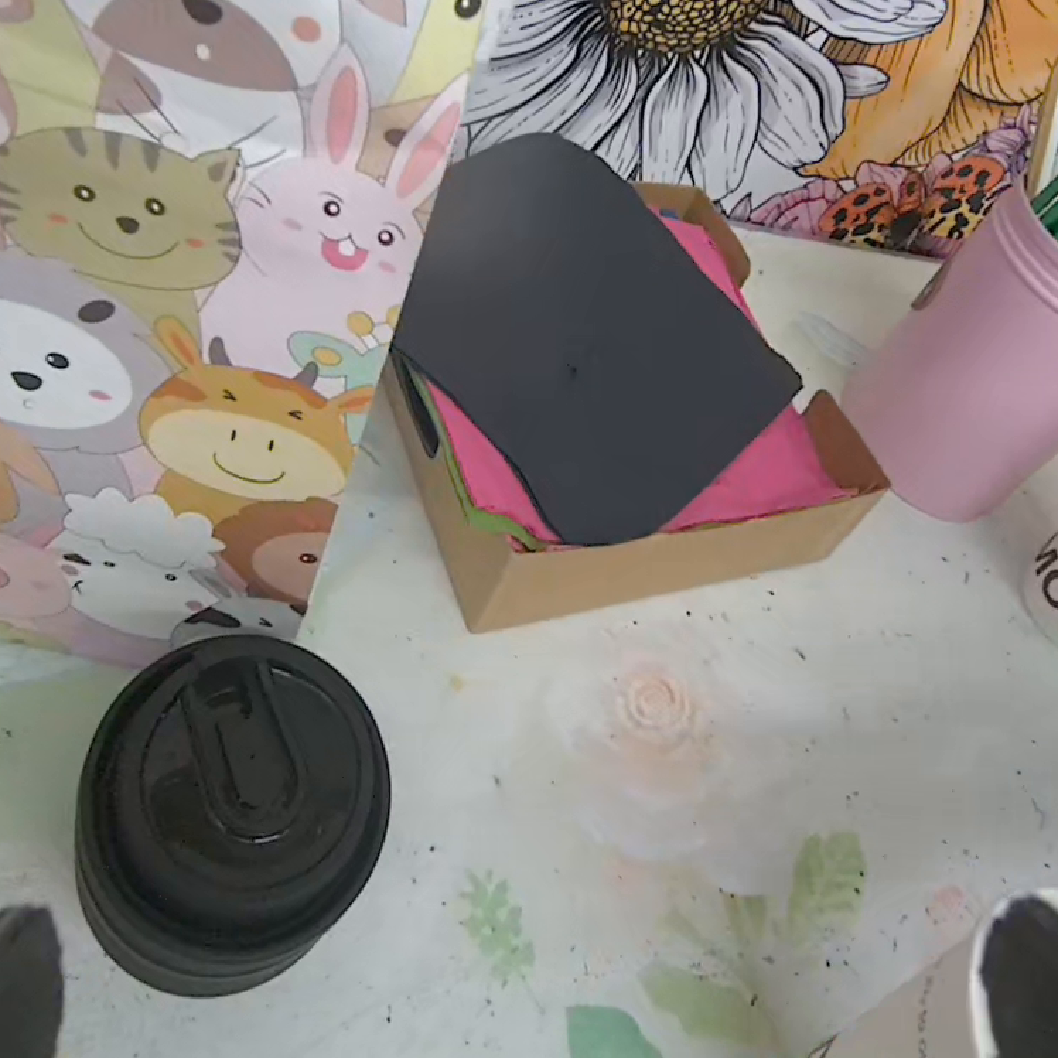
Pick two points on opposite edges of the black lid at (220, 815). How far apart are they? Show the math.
Physical span: about 8.5 cm
Opposite edges: (75, 815), (389, 815)
Apparent span = 389 - 75 = 314 px
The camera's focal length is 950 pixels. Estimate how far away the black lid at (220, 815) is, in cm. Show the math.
Distance = focal length * physical span / apparent span = 950 * 8.5 / 314 = 25.7 cm
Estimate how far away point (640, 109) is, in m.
0.606
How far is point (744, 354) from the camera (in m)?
0.489
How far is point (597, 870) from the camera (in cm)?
34.4
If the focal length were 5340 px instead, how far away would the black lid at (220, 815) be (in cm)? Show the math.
Distance = focal length * physical span / apparent span = 5340 * 8.5 / 314 = 144.6 cm
